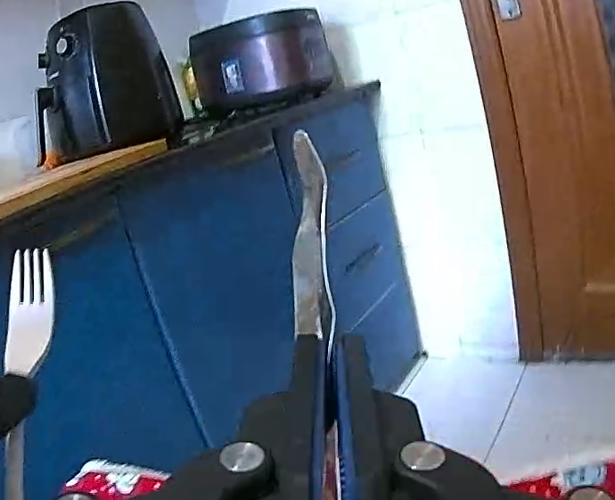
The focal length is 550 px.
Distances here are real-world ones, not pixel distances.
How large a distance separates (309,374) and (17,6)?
130.1 centimetres

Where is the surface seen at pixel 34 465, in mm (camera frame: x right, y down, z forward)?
(-358, 287, 615)

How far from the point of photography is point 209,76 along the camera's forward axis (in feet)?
3.828

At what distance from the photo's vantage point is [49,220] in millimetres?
650

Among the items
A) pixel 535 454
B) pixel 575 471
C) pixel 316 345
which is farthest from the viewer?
pixel 535 454

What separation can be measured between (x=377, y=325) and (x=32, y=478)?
2.971ft

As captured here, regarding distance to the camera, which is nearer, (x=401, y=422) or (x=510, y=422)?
(x=401, y=422)

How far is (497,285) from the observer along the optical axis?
1357 millimetres

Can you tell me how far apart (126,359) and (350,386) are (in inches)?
28.12

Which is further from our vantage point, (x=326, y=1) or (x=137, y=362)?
(x=326, y=1)

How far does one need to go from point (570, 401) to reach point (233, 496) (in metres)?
1.317

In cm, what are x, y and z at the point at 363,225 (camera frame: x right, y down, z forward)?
(13.1, -5.8, 128.8)

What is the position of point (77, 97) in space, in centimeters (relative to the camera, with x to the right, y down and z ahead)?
(-42.4, -27.2, 91.0)

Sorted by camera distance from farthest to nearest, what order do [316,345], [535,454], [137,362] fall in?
[535,454] > [137,362] > [316,345]

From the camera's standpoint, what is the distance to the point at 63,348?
2.189ft

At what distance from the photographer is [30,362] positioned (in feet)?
0.669

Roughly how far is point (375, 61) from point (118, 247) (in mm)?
837

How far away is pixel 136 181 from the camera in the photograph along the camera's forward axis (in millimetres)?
766

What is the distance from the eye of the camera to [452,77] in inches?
47.39

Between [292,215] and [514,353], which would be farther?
[514,353]

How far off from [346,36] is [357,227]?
19.14 inches

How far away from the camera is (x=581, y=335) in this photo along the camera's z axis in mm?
1265

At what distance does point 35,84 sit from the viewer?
1.108 m
